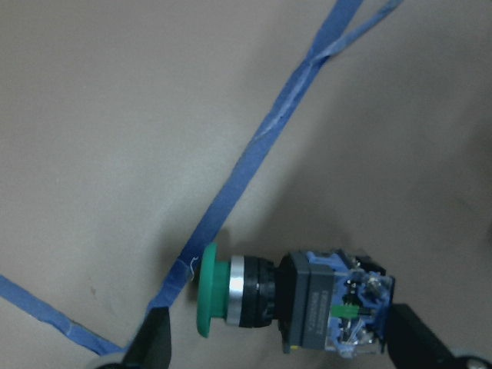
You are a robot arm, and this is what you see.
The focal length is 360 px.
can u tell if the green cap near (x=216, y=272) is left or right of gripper Left.
